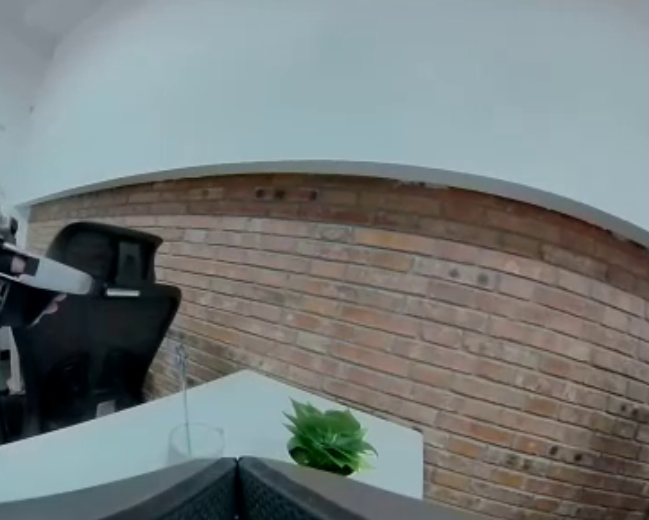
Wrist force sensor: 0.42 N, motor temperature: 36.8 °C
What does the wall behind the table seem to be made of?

The lower part of the wall seems to be made of bricks.

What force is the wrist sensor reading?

The wrist force sensor reads 0.42 N.

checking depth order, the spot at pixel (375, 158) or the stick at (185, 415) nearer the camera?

The stick at (185, 415)

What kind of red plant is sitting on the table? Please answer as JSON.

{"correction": "The plant is green, not red", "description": "a small leafy plant"}

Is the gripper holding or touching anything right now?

Nothing that can be seen.

